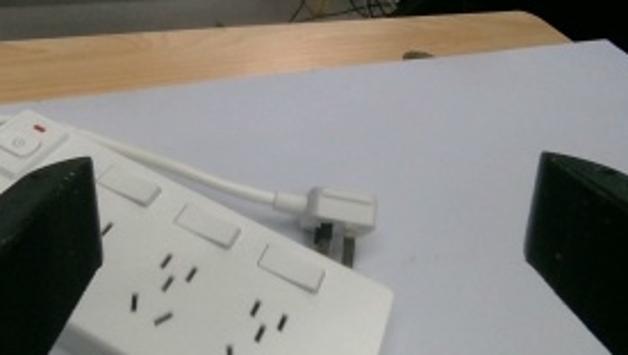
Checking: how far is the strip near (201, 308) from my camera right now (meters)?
The strip near (201, 308) sits about 0.205 m away.

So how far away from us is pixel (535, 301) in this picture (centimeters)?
29.4 cm.

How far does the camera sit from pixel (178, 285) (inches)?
Approximately 8.2 in.

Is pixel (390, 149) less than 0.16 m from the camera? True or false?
False

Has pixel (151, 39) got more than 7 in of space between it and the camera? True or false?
True

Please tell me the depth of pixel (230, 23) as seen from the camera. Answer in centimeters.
It's roughly 160.2 cm from the lens.

